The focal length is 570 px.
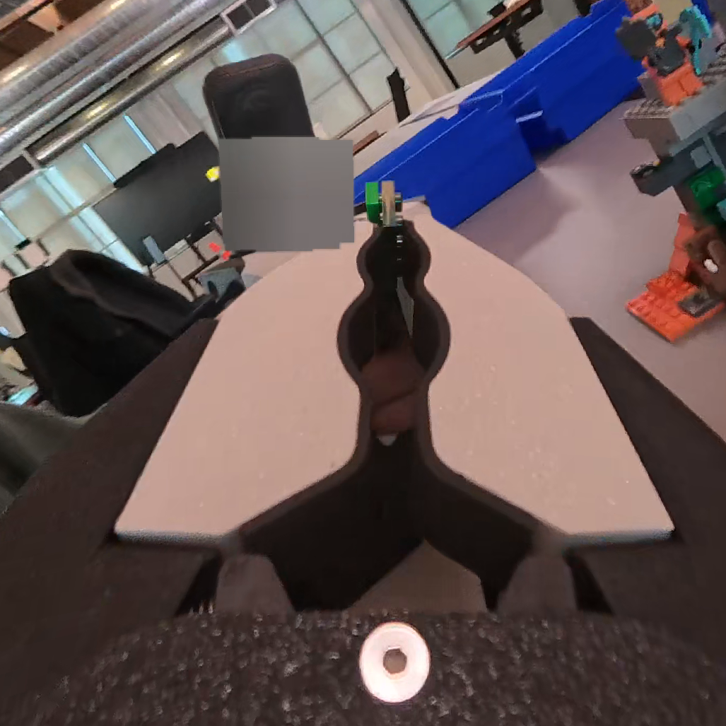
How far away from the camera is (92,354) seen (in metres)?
1.35

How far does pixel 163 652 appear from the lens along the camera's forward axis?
0.186 feet

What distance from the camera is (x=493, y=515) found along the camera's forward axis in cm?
7.0

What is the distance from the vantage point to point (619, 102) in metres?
0.65

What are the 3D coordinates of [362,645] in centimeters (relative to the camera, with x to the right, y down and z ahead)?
(0.0, 2.4, 5.6)

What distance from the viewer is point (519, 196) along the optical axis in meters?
0.61

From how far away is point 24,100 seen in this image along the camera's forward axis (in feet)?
15.77

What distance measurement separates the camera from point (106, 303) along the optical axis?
137.3 centimetres

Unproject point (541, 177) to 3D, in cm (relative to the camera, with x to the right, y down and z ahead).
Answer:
(20.6, -21.8, 61.5)

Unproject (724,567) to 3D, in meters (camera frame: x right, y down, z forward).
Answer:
(0.039, 0.021, 0.063)

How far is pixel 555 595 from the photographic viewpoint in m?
0.06

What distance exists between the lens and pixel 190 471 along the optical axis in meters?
0.07
